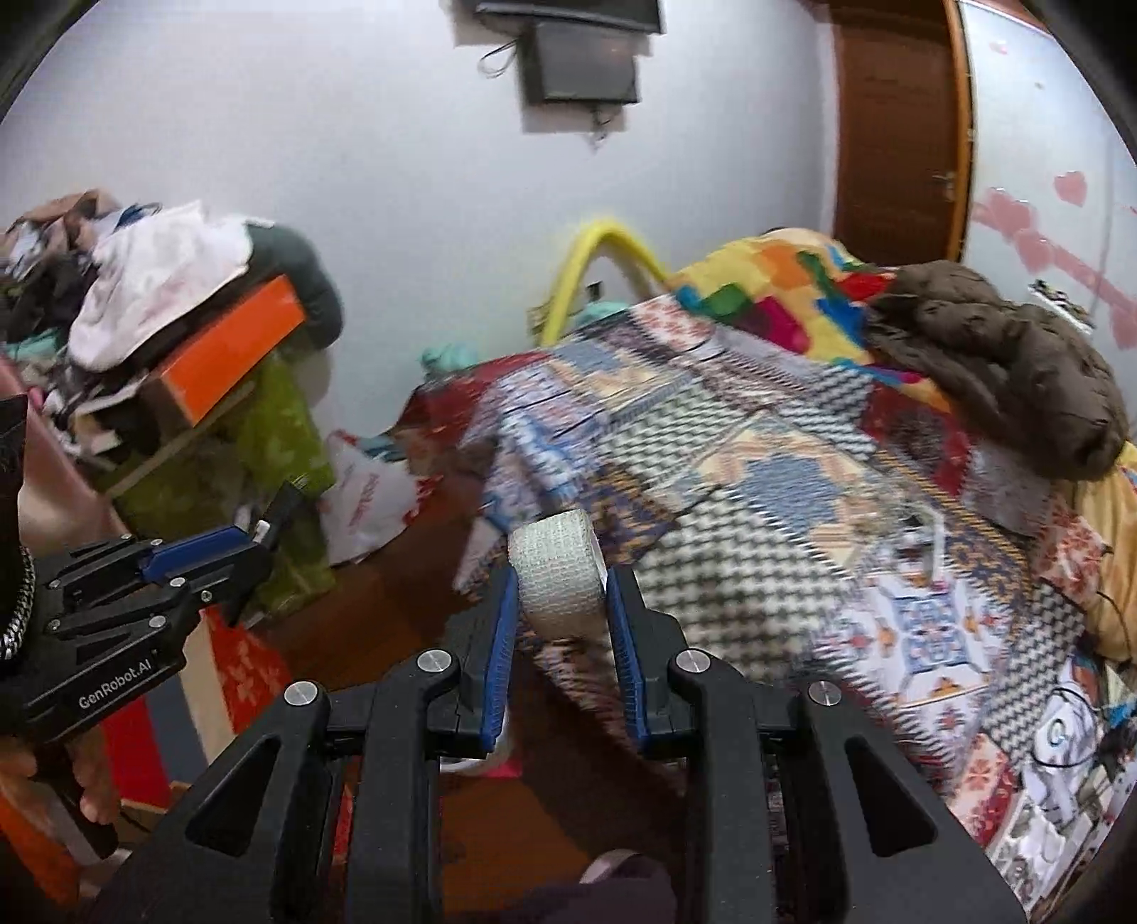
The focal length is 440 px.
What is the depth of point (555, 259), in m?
1.323
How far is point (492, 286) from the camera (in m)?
1.252
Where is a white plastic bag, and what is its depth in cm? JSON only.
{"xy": [369, 498], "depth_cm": 99.3}
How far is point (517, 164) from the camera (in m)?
1.065
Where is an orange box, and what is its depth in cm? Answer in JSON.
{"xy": [228, 349], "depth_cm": 48.2}
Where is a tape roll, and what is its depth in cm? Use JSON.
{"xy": [557, 579], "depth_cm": 11.8}
